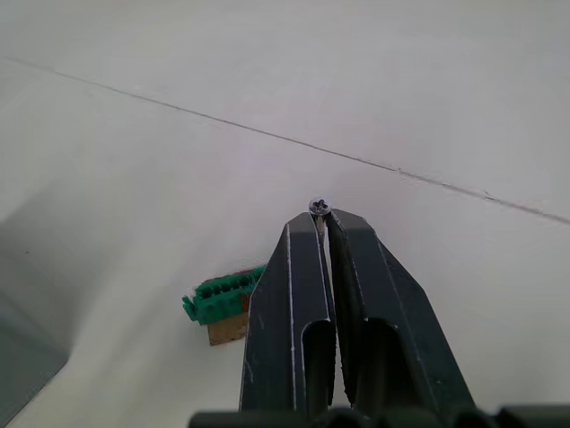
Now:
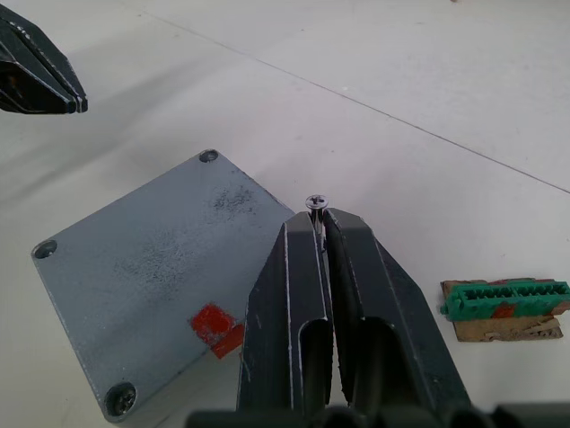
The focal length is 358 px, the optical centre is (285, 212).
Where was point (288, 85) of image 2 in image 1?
[94, 94]
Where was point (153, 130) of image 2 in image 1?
out of view
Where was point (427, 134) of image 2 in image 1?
[230, 123]
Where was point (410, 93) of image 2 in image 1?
[221, 83]
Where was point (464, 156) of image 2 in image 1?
[262, 139]
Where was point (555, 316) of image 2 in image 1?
hidden
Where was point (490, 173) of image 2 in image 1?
[284, 154]
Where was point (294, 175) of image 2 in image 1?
[80, 193]
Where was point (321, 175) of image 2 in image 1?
[110, 188]
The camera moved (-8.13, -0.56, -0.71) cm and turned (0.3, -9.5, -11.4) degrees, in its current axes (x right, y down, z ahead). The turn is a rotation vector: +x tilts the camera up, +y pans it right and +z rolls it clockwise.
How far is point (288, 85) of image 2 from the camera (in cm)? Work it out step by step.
Match in image 1: (94, 94)
Lens distortion: small
Corrected for the turn = (94, 94) rotated by (-0.3, 9.5, 11.4) degrees = (189, 76)
Shift in x = 189 − 288 = -99 px
Pixels from centre = 189 − 285 = -96 px
Depth = (focal length × move right − pixels from centre × move ahead) / shift = (358 × (-8.13) − (-96) × (-0.71)) / (-99) = (-2910.54 − 68.16) / (-99) = -2978.7 / (-99) = 30.1 cm
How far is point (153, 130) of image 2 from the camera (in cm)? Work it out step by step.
Match in image 1: out of view, so can't triangulate
Depth by eye ≈ 26.2 cm
